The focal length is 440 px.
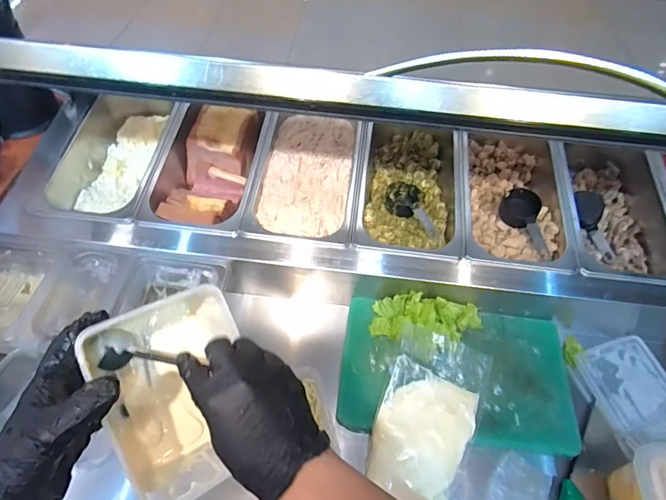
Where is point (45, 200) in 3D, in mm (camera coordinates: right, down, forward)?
(-483, -83, 732)

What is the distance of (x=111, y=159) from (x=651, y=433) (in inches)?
39.62

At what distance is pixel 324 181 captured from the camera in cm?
74.8

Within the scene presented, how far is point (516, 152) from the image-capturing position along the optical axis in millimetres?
846

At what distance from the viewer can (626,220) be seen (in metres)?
0.79

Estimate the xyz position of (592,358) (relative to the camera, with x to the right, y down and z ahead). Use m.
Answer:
(0.407, 0.170, 0.683)

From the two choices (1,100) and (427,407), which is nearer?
(427,407)

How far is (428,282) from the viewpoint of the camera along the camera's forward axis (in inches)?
26.65

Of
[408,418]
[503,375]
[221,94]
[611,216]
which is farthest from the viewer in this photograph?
[611,216]

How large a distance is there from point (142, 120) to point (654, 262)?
3.172ft

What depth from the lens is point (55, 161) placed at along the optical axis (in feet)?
2.47

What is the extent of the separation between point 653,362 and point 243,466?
2.223 ft

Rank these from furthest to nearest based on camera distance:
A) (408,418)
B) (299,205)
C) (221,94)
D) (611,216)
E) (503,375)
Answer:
(611,216) → (299,205) → (503,375) → (408,418) → (221,94)

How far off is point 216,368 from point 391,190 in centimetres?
51.9

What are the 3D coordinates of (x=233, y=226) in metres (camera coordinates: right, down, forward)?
(-0.159, -0.037, 0.694)

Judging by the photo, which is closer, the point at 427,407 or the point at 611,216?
the point at 427,407

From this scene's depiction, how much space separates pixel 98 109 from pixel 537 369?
2.980 feet

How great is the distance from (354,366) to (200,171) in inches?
17.42

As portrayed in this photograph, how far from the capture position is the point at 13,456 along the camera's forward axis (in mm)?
306

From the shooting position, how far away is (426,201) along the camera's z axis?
798 millimetres

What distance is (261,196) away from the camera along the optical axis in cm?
72.8

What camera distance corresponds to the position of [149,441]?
425mm
